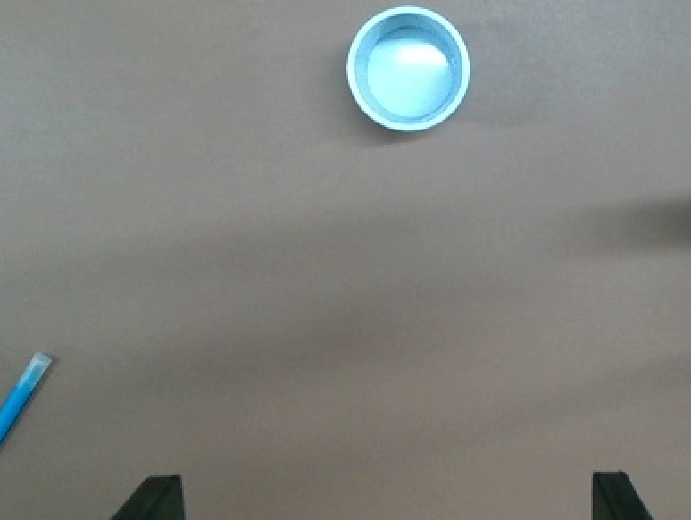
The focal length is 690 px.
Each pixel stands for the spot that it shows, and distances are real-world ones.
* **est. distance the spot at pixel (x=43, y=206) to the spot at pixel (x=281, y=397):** 27.7 cm
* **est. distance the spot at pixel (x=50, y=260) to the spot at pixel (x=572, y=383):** 49.5 cm
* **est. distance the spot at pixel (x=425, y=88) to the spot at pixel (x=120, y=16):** 27.1 cm
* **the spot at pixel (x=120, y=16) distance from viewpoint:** 61.5 cm
